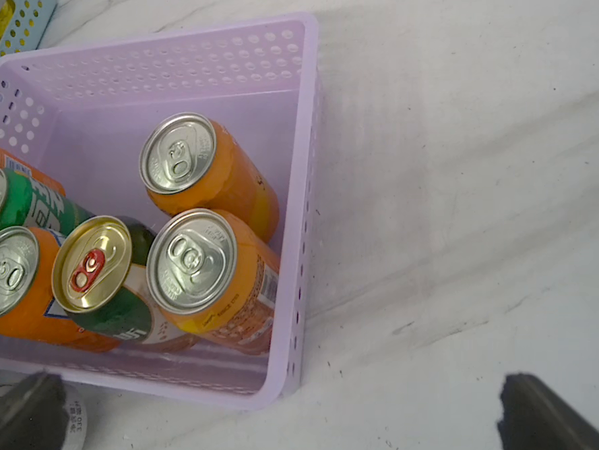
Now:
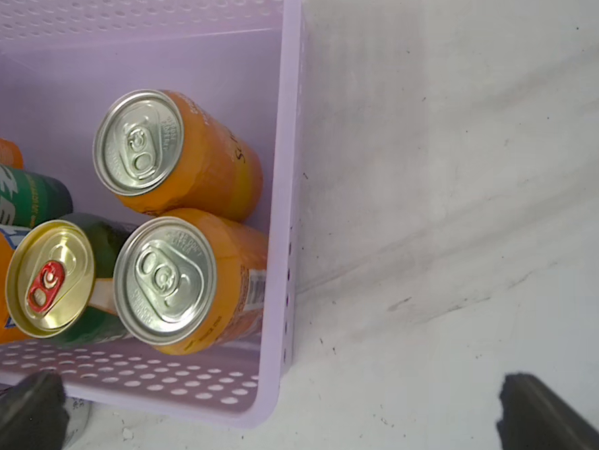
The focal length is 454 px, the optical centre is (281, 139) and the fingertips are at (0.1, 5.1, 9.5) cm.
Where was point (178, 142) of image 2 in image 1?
[211, 152]
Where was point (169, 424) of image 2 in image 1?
[177, 448]
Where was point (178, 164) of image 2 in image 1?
[210, 169]
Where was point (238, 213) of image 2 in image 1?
[258, 229]
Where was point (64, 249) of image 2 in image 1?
[106, 240]
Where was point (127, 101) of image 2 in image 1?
[172, 122]
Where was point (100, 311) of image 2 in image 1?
[131, 293]
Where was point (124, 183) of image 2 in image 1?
[162, 185]
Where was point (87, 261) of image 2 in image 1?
[126, 250]
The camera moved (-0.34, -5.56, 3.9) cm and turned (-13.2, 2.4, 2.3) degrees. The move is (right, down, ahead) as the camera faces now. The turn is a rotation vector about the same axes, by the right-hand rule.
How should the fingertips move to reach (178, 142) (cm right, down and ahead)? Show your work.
In image 1: (211, 152)
Lens distortion: small
With the camera's turn undone = (211, 152) rotated by (13.2, -2.4, -2.3) degrees = (188, 49)
Shift in y = 49 - 142 = -93 px
Pixels from centre = 49 - 139 = -90 px
Depth = (focal length * move down - pixels from centre * move ahead) / shift = (454 * (-5.56) - (-90) * 3.9) / (-93) = (-2524.24 - (-351)) / (-93) = -2173.24 / (-93) = 23.4 cm
Right of the camera = (x - centre x) * depth / focal length = (178 - 281) * 23.4 / 454 = -5.3 cm
Down from the camera = (y - centre y) * depth / focal length = (142 - 139) * 23.4 / 454 = 0.2 cm
From the fingertips = (right, down, depth) - fingertips = (-5.3, 0.2, 23.4) - (0.1, 5.1, 9.5) = (-5.4, -4.9, 13.9) cm
Would closing now pinch that exact spot? no
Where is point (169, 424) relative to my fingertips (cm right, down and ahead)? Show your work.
In image 1: (177, 448)
Lens distortion: small
With the camera's turn undone = (177, 448) rotated by (13.2, -2.4, -2.3) degrees = (179, 319)
Shift in y = 319 - 424 = -105 px
Pixels from centre = 319 - 139 = 180 px
Depth = (focal length * move down - pixels from centre * move ahead) / shift = (454 * (-5.56) - 180 * 3.9) / (-105) = (-2524.24 - 702) / (-105) = -3226.24 / (-105) = 30.7 cm
Right of the camera ≈ -7.6 cm
Down from the camera ≈ 18.0 cm
From the fingertips = (right, down, depth) - fingertips = (-7.6, 18.0, 30.7) - (0.1, 5.1, 9.5) = (-7.7, 12.9, 21.2) cm
Would closing now pinch that exact spot? no
